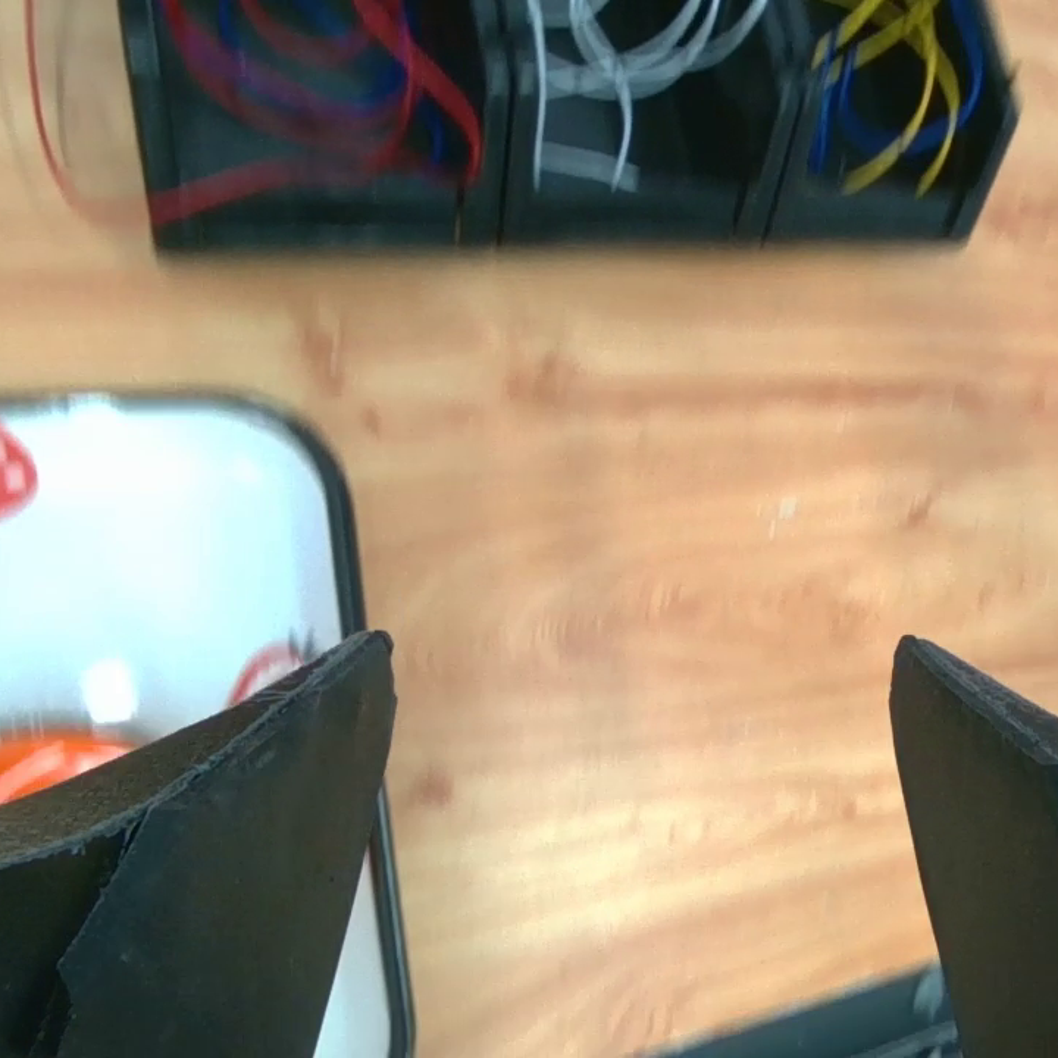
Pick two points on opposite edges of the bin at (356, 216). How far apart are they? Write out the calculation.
Real size: about 11.8 cm
Opposite edges: (137, 125), (506, 125)
Size in pixels = 506 - 137 = 369 px
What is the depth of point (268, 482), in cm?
34.1
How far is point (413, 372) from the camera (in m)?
0.380
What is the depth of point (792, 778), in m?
0.416
